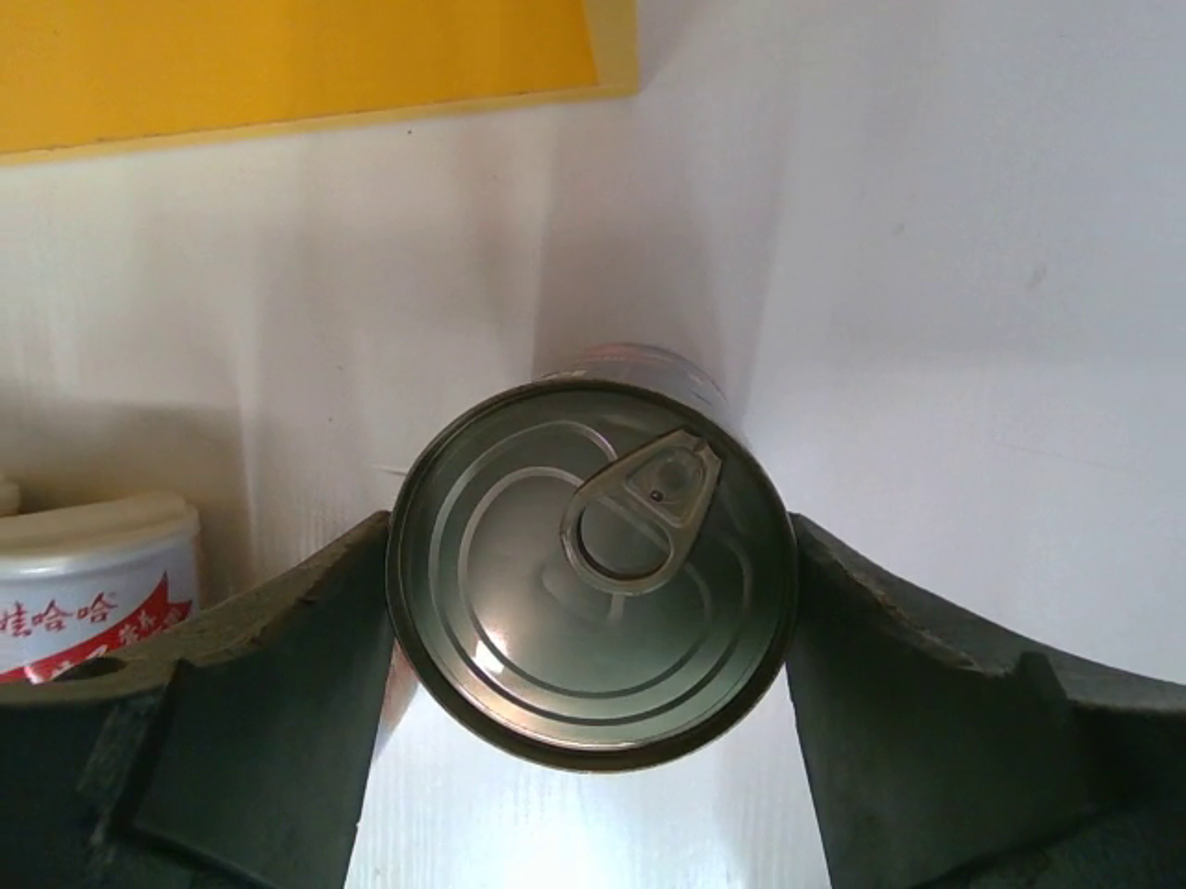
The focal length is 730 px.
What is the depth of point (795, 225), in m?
0.23
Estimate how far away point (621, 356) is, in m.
0.23
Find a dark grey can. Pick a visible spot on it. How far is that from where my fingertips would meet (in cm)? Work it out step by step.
Where the fingertips would meet: pixel (589, 526), depth ≈ 14.9 cm
Dark grey can: pixel (590, 554), depth ≈ 12.7 cm
Forward = object depth - fingertip depth = 12.7 - 14.9 = -2.2 cm
Right of the fingertips ≈ 0.0 cm
Down from the fingertips ≈ 0.3 cm
Total distance = sqrt(forward^2 + right^2 + down^2) = sqrt((-2.2)^2 + 0.0^2 + 0.3^2) = 2.2 cm
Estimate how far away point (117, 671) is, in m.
0.07
